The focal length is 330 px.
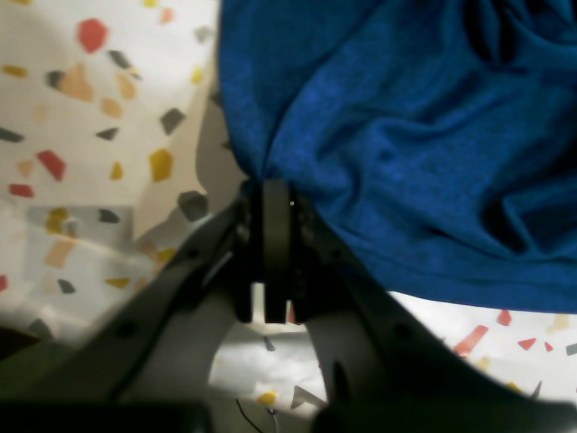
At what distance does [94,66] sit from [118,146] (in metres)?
0.036

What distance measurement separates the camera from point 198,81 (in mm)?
149

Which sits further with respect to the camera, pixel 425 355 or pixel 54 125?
pixel 54 125

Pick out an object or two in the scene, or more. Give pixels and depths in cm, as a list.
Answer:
- t-shirt [452, 151]: 16.4 cm

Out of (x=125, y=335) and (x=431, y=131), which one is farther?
(x=431, y=131)

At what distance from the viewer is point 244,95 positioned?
14.9cm

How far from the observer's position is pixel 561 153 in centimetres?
16.8

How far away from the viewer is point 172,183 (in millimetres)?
153

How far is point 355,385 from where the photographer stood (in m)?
0.070

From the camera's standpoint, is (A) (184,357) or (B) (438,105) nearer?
(A) (184,357)

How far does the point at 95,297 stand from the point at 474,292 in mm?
184

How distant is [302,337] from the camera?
16.6 cm

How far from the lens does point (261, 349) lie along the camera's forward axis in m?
0.162

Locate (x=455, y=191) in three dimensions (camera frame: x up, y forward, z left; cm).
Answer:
(1.2, 16.6, -8.0)

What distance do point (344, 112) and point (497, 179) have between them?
0.270 feet

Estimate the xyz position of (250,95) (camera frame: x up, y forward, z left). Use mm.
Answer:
(54, 149, 17)

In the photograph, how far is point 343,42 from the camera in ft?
0.494
